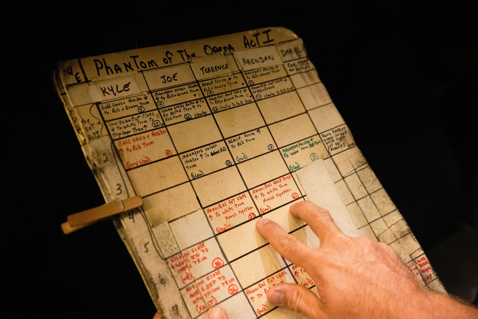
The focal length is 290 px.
[INFO] object width the wooden clothespin: 12 mm
[INFO] the wooden clothespin overall length: 80 mm
[INFO] the wooden clothespin depth: 271 mm
